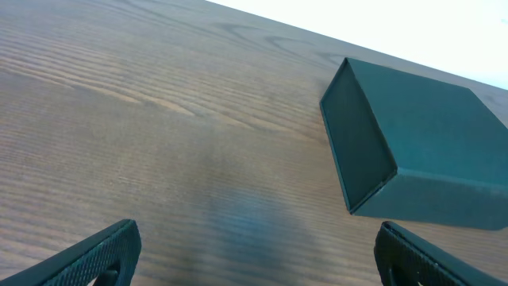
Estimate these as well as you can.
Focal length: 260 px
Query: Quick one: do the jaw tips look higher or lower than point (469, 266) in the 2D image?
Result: Higher.
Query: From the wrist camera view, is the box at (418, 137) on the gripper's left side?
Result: No.
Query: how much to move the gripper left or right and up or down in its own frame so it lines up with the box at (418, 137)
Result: Right 16.1 cm / down 3.5 cm.
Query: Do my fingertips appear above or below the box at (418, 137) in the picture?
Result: Below.
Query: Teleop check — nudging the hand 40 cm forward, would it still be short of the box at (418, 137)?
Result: No.
